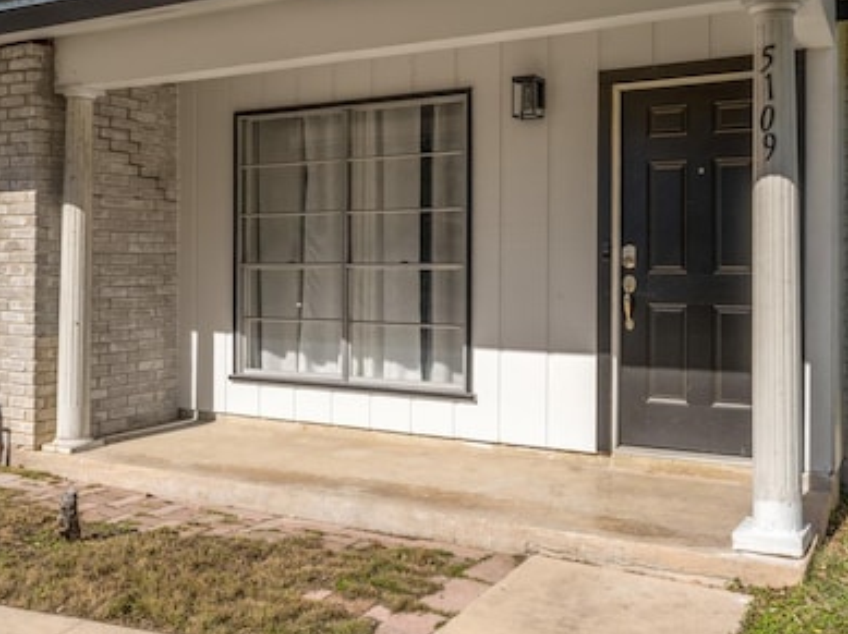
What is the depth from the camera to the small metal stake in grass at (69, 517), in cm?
410.9
